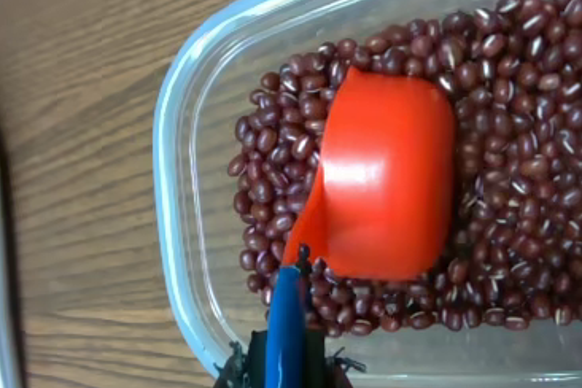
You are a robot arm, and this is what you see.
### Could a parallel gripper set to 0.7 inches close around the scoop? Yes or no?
No.

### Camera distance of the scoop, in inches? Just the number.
5.3

